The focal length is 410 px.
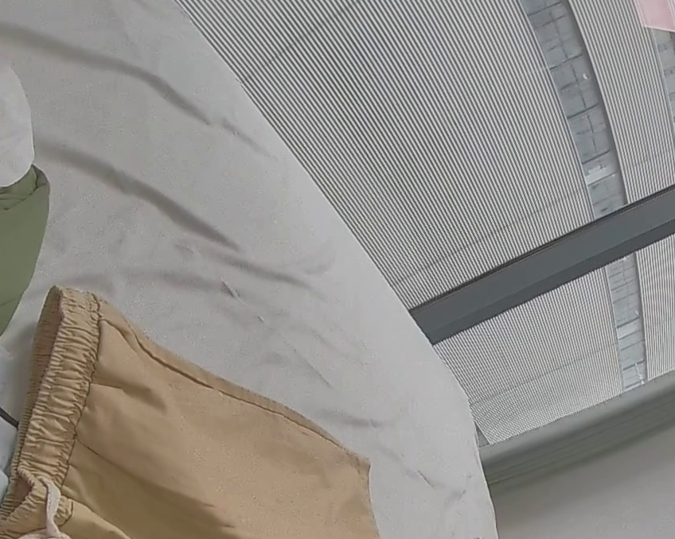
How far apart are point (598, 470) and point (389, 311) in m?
1.532

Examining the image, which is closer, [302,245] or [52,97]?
[52,97]

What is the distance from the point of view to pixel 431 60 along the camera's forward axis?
3.776ft

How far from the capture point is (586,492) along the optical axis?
5.318ft

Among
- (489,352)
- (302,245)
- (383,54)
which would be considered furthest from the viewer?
(489,352)

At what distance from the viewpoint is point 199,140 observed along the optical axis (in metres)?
0.642

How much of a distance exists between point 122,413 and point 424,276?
1.359 m

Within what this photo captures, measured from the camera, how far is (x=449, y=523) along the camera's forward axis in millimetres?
733

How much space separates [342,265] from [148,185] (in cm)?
56.5

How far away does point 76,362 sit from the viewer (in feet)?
0.736

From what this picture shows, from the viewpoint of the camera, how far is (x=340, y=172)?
1.311 meters

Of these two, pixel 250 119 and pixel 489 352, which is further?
pixel 489 352

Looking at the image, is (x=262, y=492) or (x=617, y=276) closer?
(x=262, y=492)

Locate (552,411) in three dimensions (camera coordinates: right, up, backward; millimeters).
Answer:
(1051, -643, -1764)

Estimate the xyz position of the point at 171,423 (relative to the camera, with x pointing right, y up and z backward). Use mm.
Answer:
(-110, -96, -247)

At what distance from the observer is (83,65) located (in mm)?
465

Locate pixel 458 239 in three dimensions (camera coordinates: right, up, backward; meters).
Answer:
(0.420, 0.114, -1.437)

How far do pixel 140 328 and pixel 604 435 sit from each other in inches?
81.14

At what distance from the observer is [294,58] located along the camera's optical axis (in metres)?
1.141

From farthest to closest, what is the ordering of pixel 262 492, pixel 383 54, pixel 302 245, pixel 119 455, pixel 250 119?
pixel 383 54 > pixel 250 119 > pixel 302 245 > pixel 262 492 > pixel 119 455

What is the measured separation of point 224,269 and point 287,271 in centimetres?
16.8

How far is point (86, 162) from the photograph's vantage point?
38.9 cm

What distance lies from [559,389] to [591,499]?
59.8 centimetres
